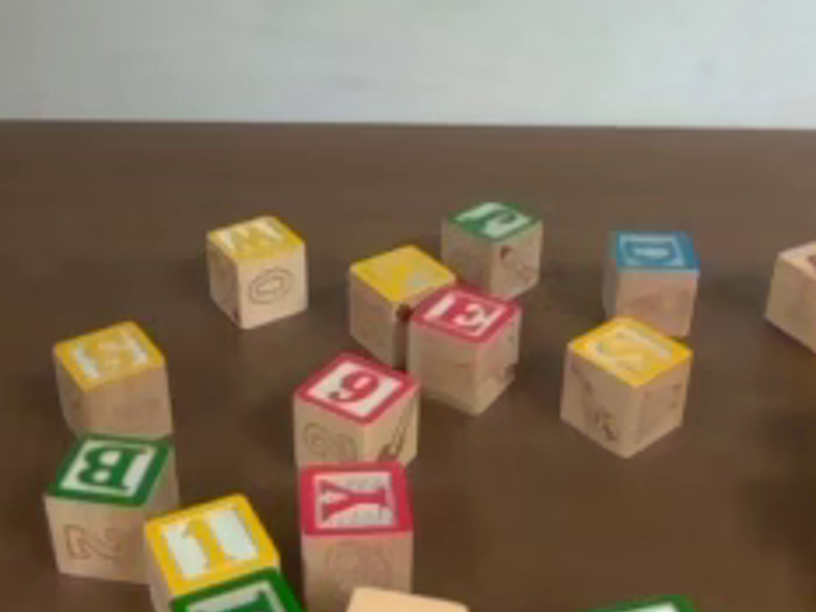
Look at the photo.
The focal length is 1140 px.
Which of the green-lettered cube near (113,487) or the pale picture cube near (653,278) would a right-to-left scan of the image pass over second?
The green-lettered cube.

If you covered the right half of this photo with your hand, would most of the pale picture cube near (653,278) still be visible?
No.

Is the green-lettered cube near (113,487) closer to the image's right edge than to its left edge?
No.

